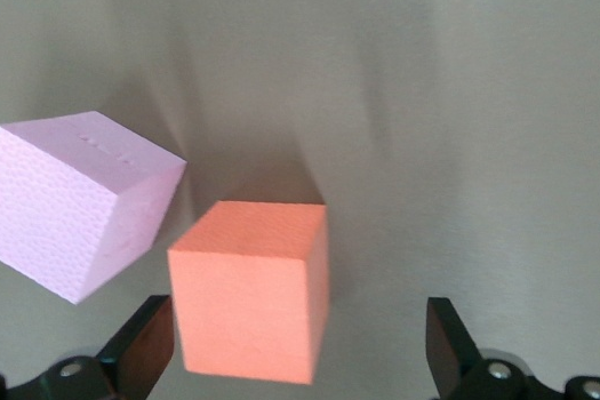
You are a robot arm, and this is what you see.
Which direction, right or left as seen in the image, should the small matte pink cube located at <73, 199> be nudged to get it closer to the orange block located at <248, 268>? Right.
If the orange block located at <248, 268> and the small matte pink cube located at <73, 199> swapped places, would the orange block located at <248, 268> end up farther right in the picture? No.
